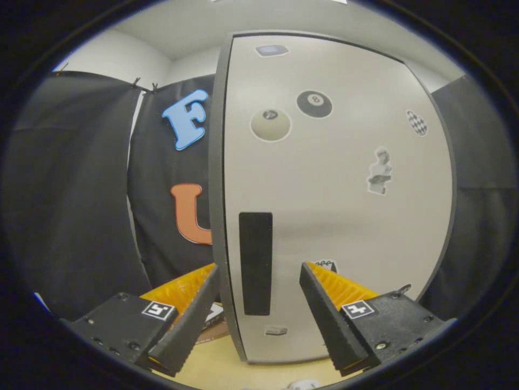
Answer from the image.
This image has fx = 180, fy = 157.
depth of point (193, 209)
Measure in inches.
Its depth is about 30.8in.
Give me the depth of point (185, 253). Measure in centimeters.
I'd estimate 78.8cm.
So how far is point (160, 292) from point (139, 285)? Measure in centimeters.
About 107.5cm apart.
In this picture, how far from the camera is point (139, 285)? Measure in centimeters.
Close to 74.5cm.
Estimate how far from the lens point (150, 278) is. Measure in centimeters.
Its depth is about 82.0cm.
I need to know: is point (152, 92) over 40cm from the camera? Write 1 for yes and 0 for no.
1
